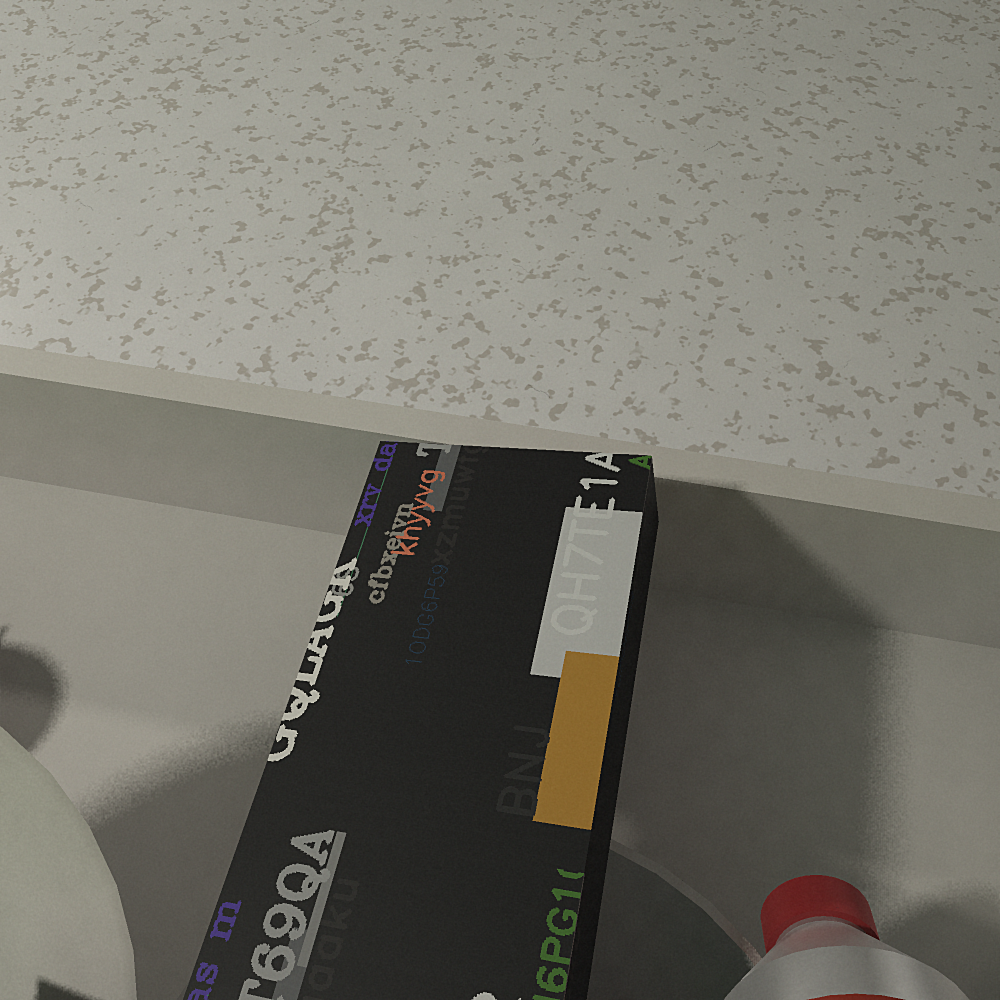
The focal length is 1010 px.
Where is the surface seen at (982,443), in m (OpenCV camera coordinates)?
(0.217, -0.025, 0.453)

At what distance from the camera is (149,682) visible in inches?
15.06

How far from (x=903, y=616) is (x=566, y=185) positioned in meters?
0.308

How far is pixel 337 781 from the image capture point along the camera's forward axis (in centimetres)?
26.9

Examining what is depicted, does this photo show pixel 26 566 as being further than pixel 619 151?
No

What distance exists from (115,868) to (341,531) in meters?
0.151

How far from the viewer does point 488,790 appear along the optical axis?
0.259 m

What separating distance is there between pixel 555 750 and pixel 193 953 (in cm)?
15.3

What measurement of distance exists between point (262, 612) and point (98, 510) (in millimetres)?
92

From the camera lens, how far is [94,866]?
0.252m

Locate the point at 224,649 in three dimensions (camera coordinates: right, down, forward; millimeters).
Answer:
(-107, 58, 391)

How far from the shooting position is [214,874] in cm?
34.0

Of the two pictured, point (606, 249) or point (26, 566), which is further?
point (606, 249)

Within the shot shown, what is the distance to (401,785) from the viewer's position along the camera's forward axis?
10.41 inches

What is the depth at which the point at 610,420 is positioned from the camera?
0.462 metres

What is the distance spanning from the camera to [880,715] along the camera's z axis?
373mm

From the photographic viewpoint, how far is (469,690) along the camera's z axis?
27.7cm

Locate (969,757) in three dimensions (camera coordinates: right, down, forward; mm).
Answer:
(169, 93, 363)

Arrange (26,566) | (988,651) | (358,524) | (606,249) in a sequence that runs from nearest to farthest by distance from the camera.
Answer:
1. (358,524)
2. (988,651)
3. (26,566)
4. (606,249)

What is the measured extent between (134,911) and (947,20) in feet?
2.291

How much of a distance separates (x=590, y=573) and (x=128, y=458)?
0.706 feet

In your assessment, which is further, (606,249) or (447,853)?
(606,249)

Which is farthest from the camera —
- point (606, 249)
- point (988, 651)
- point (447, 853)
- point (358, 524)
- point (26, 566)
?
point (606, 249)
